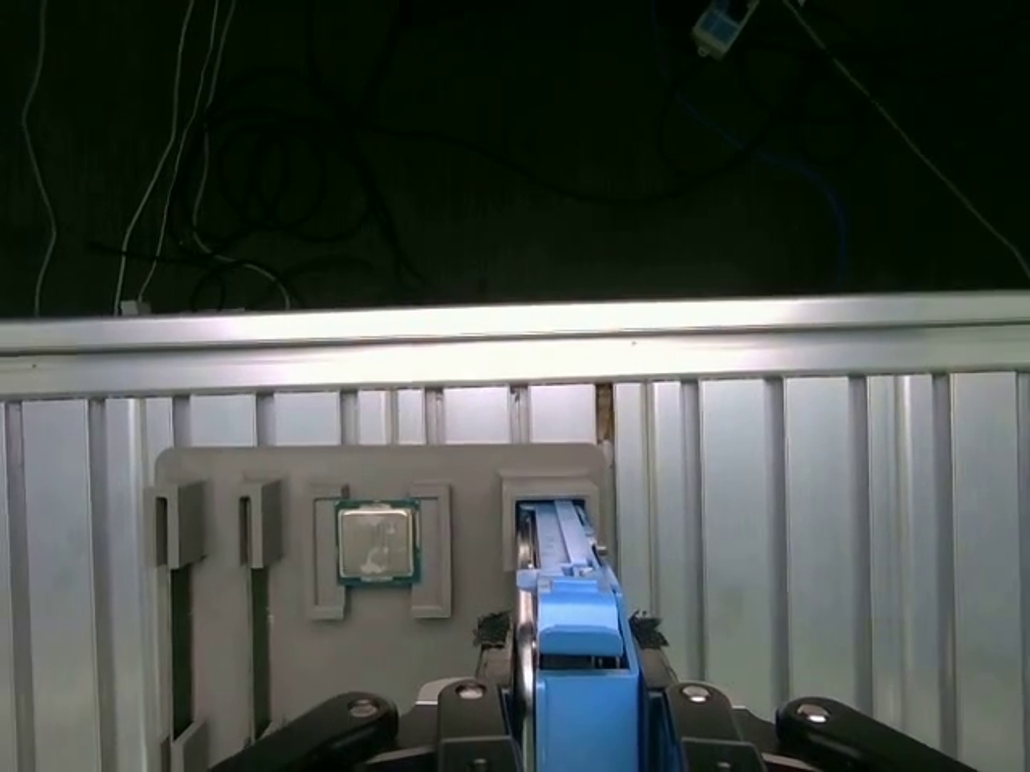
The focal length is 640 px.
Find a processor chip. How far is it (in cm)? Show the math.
Pixel: (377, 531)
Edge pixels: (377, 502), (377, 583)
Size in the image = 583 - 502 = 81 px
Physical size ≈ 3.5 cm
Distance from the camera = focal length · physical size / size in the image = 640 · 3.5 / 81 = 27.7 cm
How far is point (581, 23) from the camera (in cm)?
110.7
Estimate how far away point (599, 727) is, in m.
0.122
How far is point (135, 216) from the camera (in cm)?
113.3
